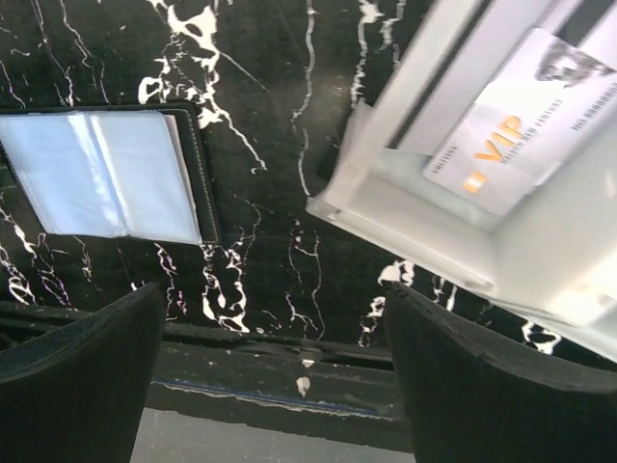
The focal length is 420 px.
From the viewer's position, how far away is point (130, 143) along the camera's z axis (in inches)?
10.17

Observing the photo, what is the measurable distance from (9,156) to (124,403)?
261 millimetres

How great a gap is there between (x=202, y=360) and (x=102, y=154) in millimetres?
224

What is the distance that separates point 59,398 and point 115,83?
0.738 ft

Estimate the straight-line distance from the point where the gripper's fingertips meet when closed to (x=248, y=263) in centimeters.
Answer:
16.9

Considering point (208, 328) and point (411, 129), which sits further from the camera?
point (208, 328)

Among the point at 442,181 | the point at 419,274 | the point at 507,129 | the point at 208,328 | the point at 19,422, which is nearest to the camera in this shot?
the point at 19,422

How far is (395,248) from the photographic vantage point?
0.234m

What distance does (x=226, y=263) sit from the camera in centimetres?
31.8

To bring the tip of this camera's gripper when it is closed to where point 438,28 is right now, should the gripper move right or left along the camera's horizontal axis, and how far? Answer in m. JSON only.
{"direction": "right", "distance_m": 0.055}

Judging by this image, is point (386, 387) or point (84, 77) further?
point (386, 387)

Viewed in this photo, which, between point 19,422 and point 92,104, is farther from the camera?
point 92,104

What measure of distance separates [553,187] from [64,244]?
1.157 ft

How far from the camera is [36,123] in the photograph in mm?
263

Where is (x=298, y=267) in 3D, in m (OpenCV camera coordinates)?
(-0.008, 0.027, 0.308)

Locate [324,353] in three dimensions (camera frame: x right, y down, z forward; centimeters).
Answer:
(1.3, 10.5, 36.0)

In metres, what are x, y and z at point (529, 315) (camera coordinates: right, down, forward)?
(0.114, 0.044, 0.223)

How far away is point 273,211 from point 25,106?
0.597ft

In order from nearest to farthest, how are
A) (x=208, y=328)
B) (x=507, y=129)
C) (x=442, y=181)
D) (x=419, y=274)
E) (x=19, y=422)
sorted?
(x=19, y=422), (x=507, y=129), (x=442, y=181), (x=419, y=274), (x=208, y=328)

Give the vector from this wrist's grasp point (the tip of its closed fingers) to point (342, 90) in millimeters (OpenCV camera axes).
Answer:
(31, -98, 82)

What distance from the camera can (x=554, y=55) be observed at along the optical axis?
0.650 ft

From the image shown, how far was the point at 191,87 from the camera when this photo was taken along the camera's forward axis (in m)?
0.243

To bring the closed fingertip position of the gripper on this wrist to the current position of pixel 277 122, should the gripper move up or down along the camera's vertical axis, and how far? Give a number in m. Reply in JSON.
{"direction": "up", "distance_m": 0.085}

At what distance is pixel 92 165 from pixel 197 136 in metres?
0.080

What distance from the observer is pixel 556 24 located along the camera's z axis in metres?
0.192

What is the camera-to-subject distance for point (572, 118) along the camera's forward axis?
21.1cm

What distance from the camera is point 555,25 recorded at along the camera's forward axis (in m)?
0.192
